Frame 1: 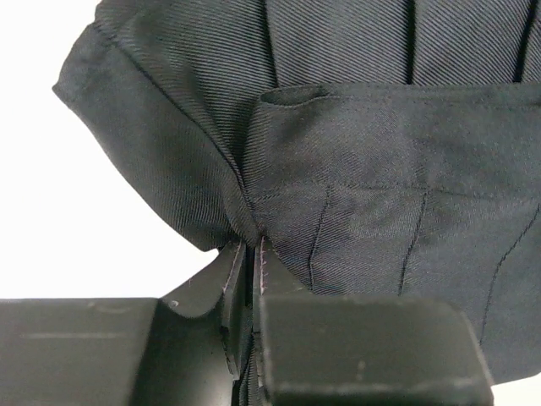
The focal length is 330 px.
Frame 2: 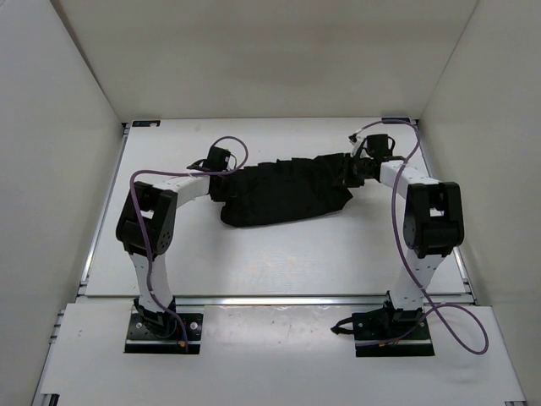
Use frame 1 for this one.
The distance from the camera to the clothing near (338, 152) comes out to thirteen centimetres.
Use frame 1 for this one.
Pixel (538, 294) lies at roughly eighteen centimetres from the camera.
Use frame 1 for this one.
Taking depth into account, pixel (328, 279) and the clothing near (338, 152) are six centimetres apart.
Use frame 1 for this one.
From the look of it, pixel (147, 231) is fourteen centimetres from the camera.
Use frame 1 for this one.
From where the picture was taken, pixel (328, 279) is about fifteen centimetres away.
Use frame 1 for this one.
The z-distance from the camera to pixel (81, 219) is thirteen centimetres.
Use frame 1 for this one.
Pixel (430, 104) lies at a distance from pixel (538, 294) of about thirteen centimetres.
